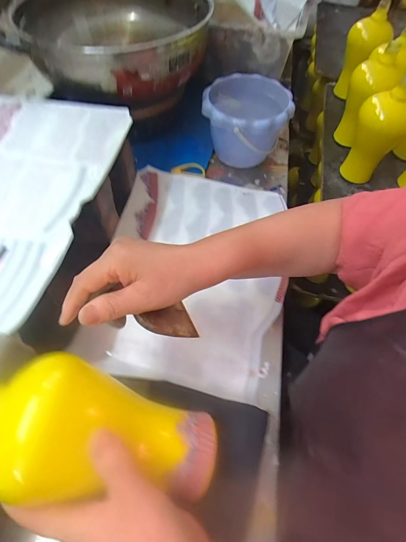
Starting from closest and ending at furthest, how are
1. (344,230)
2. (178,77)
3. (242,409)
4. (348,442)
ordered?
(348,442) → (344,230) → (242,409) → (178,77)

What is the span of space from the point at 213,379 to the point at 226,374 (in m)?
0.018

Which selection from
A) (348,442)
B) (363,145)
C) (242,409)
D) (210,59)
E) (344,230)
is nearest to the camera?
(348,442)

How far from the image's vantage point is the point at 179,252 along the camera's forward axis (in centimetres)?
28.3

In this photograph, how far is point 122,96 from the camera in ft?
1.667

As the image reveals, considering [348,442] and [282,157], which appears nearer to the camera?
[348,442]

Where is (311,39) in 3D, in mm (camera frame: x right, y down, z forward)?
(547, -1165, 1548)

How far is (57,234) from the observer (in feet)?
1.117

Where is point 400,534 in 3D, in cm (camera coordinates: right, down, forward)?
(11.8, 15.7, 18.4)

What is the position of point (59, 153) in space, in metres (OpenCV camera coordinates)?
(-0.190, -0.156, 0.408)

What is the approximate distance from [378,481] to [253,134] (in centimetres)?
47.3

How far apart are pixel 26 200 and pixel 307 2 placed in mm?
848

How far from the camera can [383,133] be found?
23.07 inches

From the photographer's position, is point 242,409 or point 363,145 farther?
point 363,145

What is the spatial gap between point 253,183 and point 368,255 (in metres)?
0.317

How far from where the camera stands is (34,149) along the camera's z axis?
0.414 metres

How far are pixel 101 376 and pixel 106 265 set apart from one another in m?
0.097

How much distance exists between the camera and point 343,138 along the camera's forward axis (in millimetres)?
799

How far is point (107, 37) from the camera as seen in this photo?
607 mm

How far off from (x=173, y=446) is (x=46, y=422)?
9.9 cm

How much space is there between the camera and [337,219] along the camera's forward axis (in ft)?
1.153

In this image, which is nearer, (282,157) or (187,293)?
(187,293)

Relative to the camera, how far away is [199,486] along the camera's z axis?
24.5 cm
